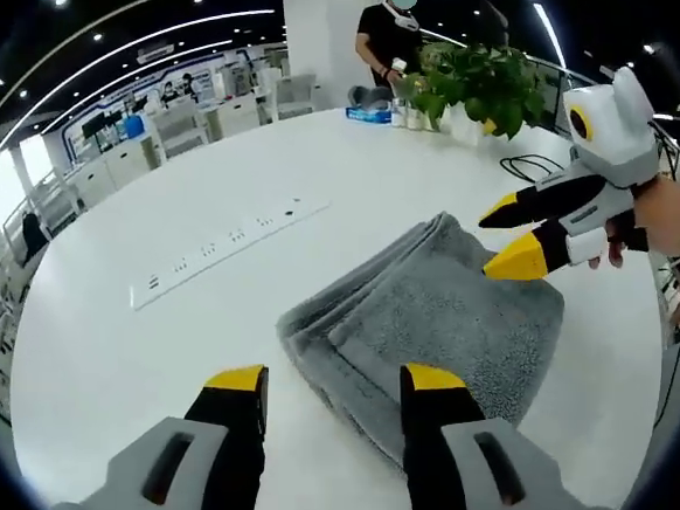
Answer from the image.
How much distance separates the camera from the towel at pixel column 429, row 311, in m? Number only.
0.161

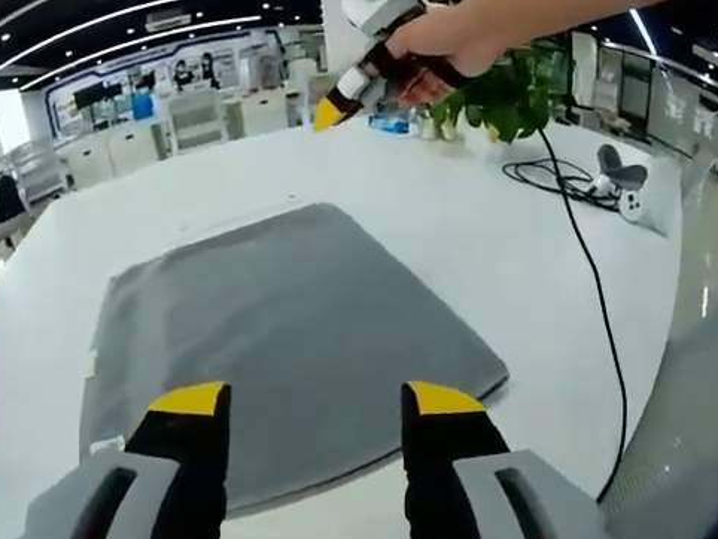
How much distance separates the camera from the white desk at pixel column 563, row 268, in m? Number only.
0.363

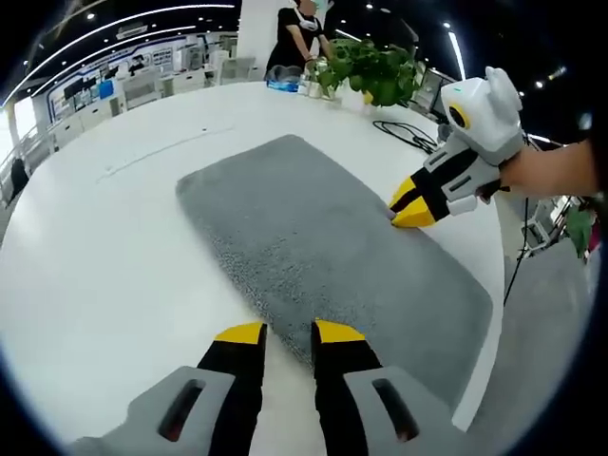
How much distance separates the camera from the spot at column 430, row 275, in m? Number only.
0.165

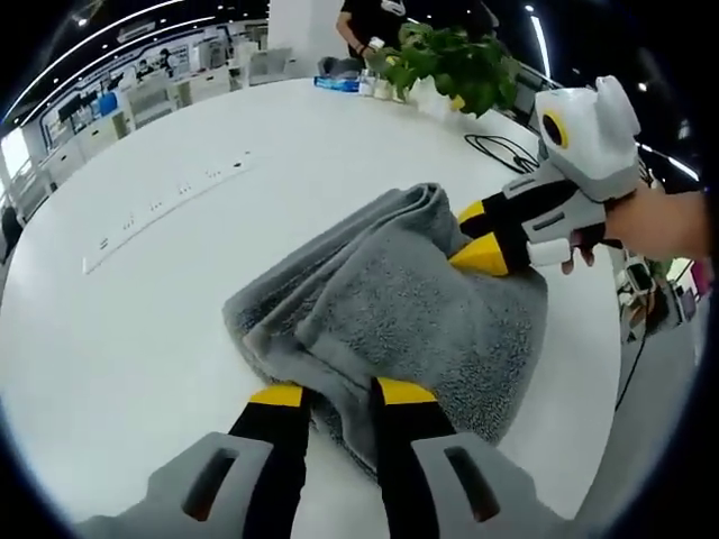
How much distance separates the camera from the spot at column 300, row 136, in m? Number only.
0.324

